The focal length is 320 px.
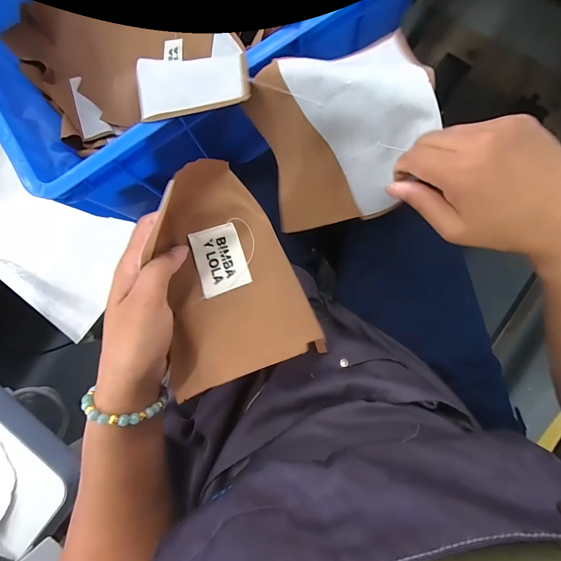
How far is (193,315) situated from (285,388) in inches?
4.81

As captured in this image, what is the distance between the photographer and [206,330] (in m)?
0.26

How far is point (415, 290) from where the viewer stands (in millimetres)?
400

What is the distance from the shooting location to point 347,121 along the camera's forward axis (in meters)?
0.29

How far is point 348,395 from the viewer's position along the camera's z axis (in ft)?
0.98

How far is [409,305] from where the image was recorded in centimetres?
40.2

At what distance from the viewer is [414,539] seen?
0.15 metres

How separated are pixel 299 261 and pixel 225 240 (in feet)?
0.56

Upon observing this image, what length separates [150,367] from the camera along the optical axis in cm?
22.0

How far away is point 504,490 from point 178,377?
224 mm

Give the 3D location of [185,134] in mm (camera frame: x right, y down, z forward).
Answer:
(-116, -178, 389)

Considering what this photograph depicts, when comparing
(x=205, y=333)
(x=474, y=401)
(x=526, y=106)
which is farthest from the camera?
(x=526, y=106)

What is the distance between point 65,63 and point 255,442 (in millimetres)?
638

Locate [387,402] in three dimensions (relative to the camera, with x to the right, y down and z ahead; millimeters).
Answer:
(97, 111, 289)

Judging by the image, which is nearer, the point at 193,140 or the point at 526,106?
the point at 193,140

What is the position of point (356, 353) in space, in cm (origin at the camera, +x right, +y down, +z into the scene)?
(8.0, 7.6, 33.5)

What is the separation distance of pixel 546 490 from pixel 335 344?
0.19m

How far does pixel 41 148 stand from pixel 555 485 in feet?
1.88

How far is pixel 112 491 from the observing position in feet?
0.80

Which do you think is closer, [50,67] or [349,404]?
[349,404]

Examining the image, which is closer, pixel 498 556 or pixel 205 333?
pixel 498 556

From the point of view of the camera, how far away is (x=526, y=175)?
201 mm

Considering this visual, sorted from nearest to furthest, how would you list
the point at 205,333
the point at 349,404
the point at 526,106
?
1. the point at 205,333
2. the point at 349,404
3. the point at 526,106
